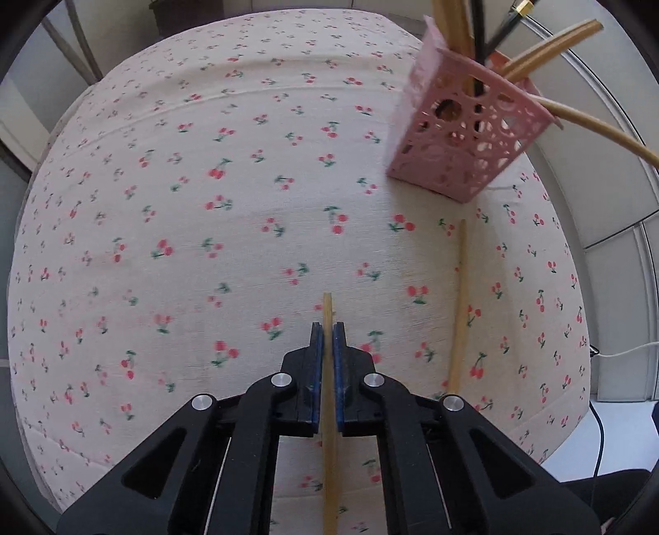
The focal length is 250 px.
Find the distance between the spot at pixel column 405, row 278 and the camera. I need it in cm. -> 14.5 centimeters
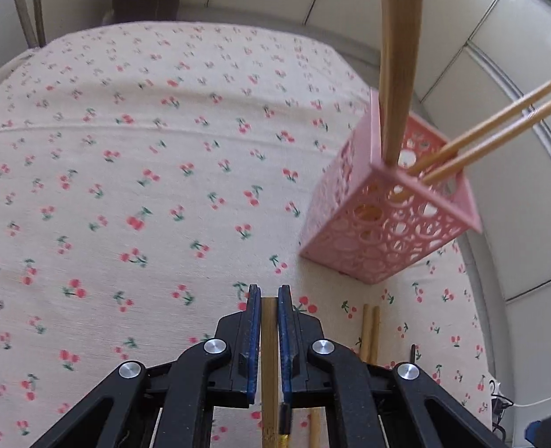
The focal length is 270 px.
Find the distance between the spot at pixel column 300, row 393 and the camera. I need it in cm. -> 6.6 centimeters
